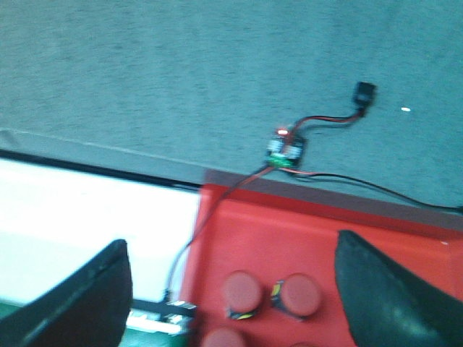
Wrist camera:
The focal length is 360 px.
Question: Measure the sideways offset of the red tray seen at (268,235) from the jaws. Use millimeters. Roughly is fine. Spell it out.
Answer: forty-two millimetres right

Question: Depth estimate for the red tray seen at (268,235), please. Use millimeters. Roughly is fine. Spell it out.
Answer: four hundred thirty-four millimetres

